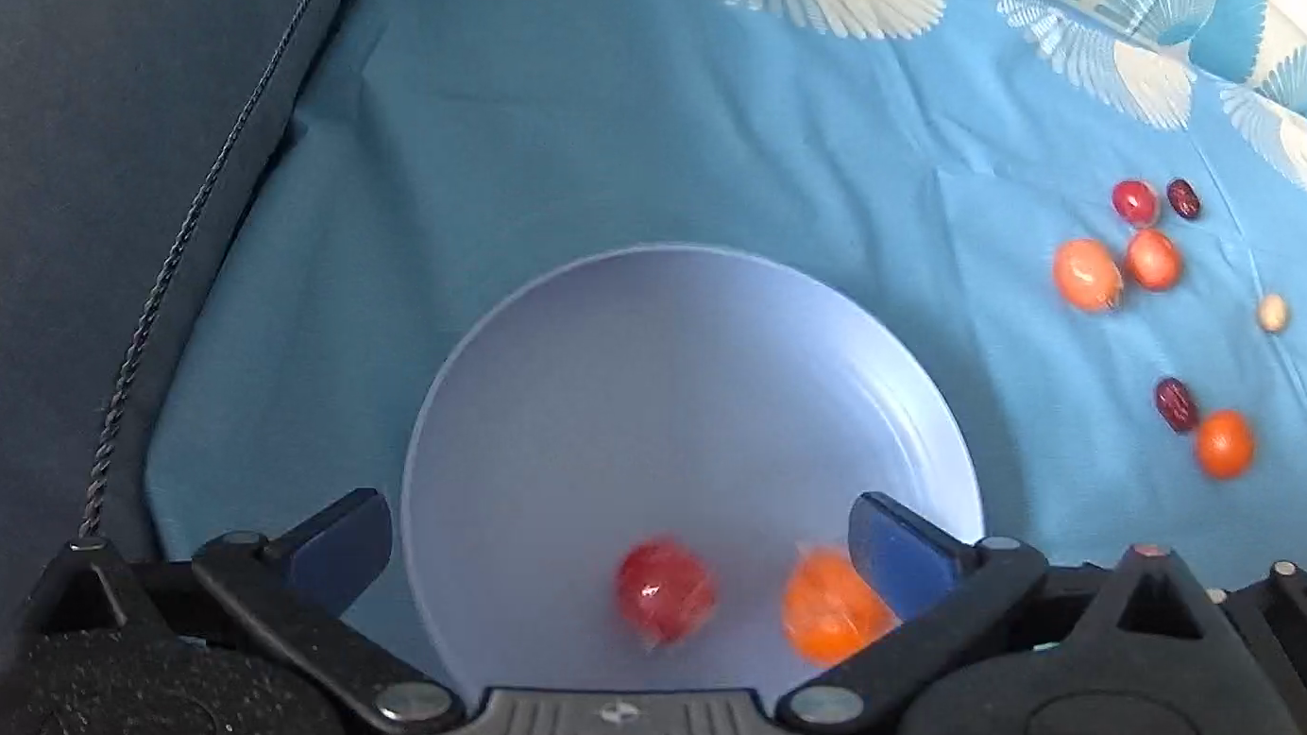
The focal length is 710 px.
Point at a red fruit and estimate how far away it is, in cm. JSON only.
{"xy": [668, 594], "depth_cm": 19.6}
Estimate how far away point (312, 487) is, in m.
0.216
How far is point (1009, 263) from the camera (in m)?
0.333
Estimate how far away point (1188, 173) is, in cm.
41.6
